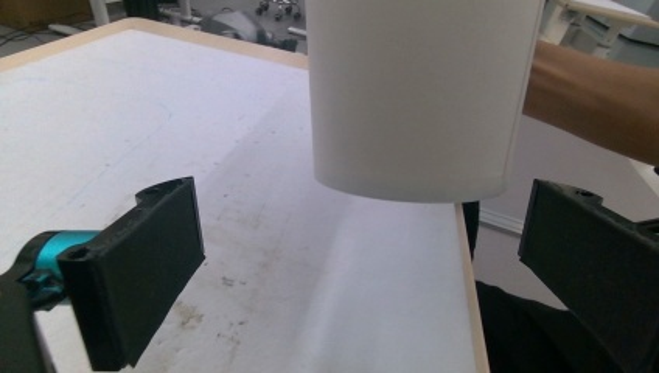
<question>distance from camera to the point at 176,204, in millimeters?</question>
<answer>83 millimeters</answer>
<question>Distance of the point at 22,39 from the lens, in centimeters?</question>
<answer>185.9 centimeters</answer>
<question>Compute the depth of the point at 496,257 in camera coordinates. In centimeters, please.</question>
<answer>119.9 centimeters</answer>
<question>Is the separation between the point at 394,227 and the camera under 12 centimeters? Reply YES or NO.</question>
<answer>NO</answer>
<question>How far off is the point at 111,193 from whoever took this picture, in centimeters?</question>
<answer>26.1 centimeters</answer>
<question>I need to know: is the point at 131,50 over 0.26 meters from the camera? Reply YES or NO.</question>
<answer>YES</answer>
